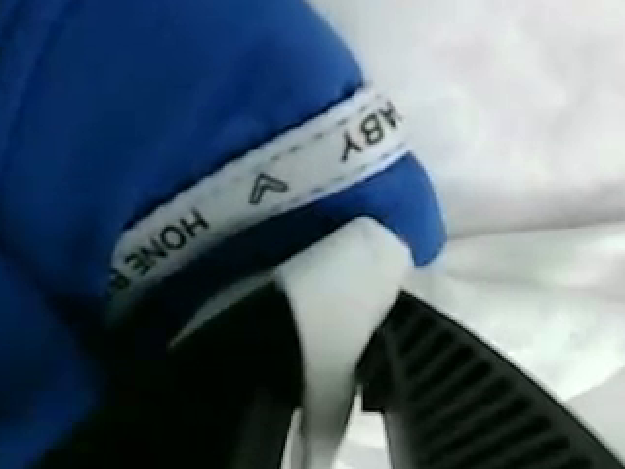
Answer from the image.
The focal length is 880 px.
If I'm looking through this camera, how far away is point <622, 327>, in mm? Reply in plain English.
Point <622, 327> is at a depth of 139 mm.
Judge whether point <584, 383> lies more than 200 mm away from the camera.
no
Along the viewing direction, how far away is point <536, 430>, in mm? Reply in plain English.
From where the picture was taken, point <536, 430> is about 100 mm away.
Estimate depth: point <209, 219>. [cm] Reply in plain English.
Relative to the camera, point <209, 219> sits at a depth of 11.1 cm.
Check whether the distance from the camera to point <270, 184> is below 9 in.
yes
